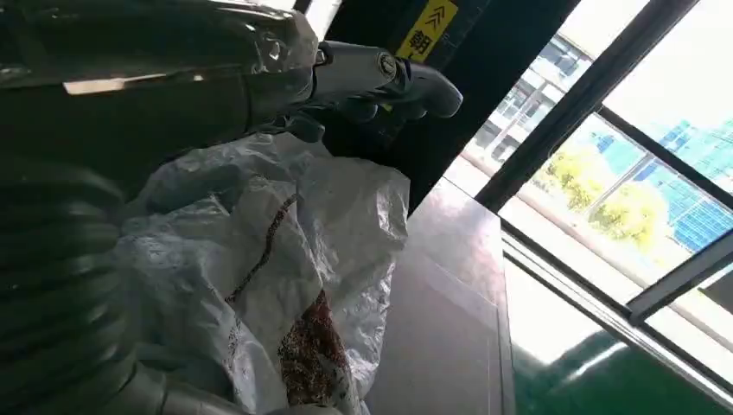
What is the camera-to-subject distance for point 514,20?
25.0cm

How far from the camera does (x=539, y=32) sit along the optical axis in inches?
9.86

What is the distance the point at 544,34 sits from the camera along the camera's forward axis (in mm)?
250

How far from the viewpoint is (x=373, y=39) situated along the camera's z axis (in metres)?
0.280

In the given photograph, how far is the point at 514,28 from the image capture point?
0.827ft
